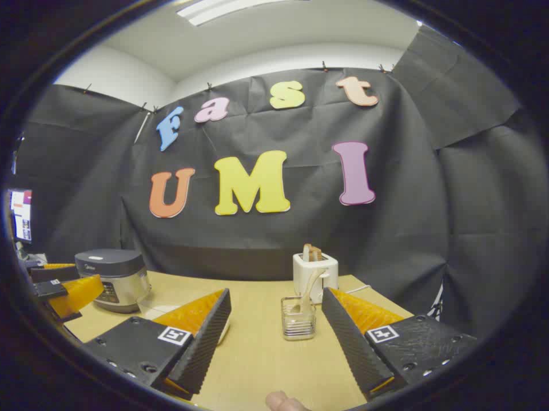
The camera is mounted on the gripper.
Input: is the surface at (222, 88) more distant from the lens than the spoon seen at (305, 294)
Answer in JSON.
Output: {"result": true}
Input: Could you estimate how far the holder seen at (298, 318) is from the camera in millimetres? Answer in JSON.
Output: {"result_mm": 322}
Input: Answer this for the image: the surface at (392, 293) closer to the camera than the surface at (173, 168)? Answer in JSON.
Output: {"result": true}
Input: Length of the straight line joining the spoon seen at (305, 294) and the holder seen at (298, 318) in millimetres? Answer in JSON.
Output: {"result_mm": 72}
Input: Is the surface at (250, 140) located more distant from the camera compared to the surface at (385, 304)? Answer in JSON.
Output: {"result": true}
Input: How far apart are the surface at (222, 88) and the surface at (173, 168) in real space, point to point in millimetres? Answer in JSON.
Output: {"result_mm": 727}
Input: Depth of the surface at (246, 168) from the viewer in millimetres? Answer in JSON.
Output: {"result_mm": 869}
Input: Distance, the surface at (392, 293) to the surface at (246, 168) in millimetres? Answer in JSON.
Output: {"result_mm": 936}
